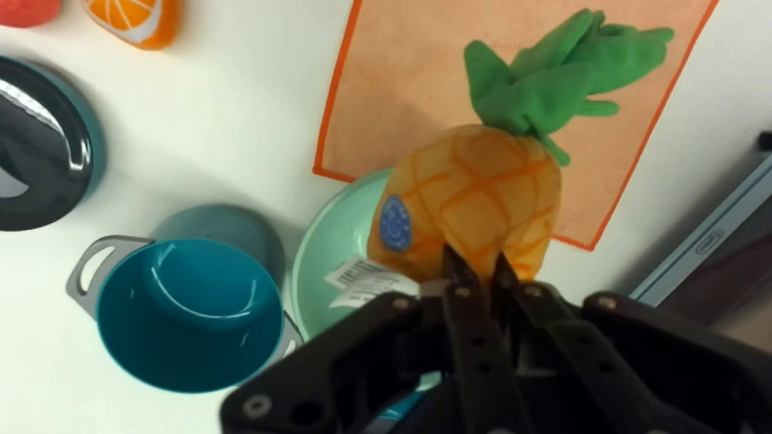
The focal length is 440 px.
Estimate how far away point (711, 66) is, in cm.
37.8
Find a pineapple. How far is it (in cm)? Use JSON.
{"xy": [477, 196], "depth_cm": 15.5}
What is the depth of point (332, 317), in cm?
31.8
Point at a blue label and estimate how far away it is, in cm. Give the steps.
Location: (394, 223)
Endpoints: (395, 195), (395, 251)
Size in pixels = 251 - 195 = 56 px
Real size ≈ 2.2 cm
Distance = focal length · real size / size in pixels = 440 · 2.2 / 56 = 17.3 cm
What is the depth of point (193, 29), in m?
0.305
